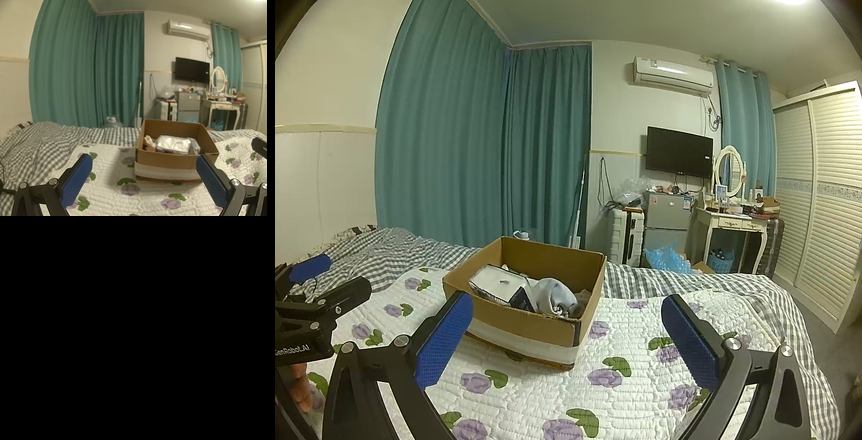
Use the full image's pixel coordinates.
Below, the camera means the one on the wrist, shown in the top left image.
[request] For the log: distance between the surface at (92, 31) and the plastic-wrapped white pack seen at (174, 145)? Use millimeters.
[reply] 2317 mm
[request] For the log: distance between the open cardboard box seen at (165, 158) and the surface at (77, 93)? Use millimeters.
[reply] 1594 mm
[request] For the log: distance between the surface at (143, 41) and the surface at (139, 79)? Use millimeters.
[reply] 757 mm
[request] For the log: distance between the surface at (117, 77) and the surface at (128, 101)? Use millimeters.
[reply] 482 mm
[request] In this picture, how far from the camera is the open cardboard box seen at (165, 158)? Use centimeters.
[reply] 25.7 cm
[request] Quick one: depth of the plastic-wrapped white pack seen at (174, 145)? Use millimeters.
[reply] 273 mm
